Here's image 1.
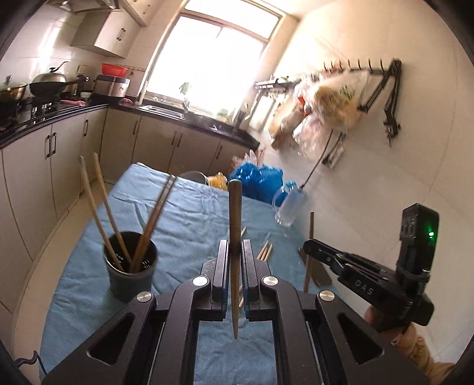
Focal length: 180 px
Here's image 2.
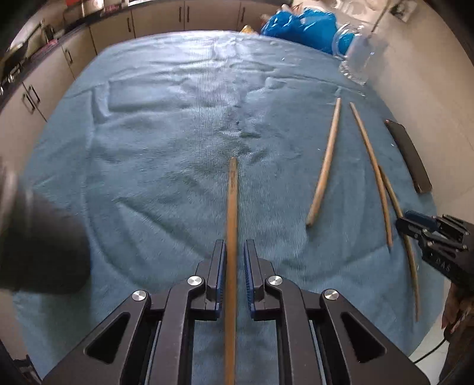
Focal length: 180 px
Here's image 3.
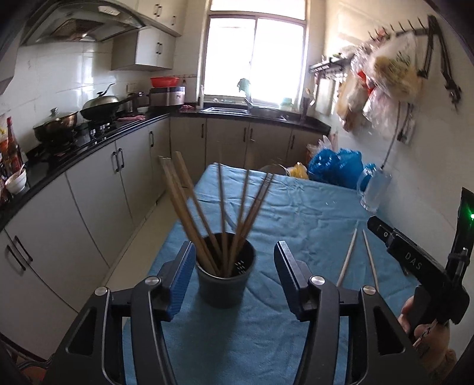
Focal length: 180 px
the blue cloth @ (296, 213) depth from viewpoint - 48 cm
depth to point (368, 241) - 40 cm
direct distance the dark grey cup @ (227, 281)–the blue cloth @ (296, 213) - 34 cm
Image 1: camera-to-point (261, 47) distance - 161 cm
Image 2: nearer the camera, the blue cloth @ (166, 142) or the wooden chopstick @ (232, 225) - the wooden chopstick
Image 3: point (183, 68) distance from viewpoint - 162 cm
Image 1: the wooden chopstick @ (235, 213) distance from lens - 11 cm
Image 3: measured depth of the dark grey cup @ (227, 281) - 20 cm
